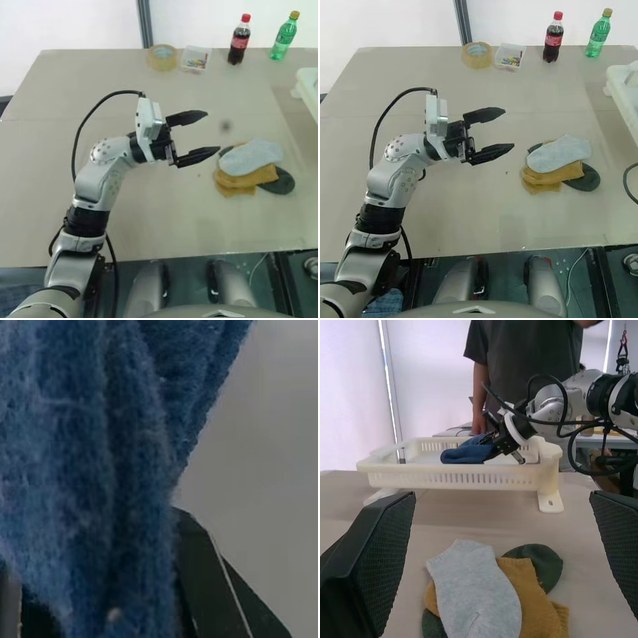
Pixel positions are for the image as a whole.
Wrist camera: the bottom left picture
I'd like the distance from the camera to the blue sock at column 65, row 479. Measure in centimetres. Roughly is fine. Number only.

6

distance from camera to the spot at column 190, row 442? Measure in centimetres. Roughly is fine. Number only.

9

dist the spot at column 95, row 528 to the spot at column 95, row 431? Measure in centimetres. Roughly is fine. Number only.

1

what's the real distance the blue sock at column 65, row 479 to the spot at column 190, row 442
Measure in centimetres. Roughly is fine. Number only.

3

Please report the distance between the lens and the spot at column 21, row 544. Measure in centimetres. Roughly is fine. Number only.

6

